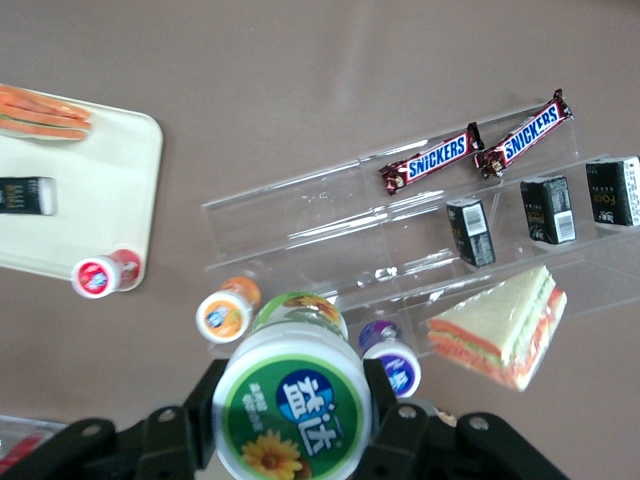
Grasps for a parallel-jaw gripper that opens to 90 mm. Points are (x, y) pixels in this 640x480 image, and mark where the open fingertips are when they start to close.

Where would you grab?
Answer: [[96, 248], [118, 297]]

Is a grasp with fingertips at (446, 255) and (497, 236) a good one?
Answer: Yes

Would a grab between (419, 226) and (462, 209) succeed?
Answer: No

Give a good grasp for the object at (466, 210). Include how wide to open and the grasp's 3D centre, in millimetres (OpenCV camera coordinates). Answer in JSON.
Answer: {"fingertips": [[448, 246], [491, 230]], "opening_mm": 53, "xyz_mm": [172, -2, 453]}

